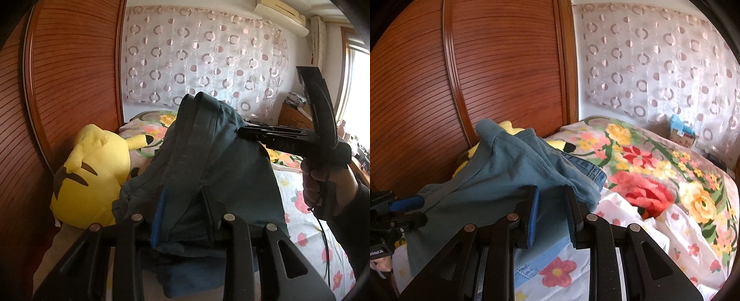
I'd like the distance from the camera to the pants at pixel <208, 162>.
Roughly 0.15 meters.

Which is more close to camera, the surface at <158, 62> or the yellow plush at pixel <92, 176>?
The yellow plush at pixel <92, 176>.

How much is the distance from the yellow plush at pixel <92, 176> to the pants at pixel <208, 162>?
Roughly 0.35 meters.

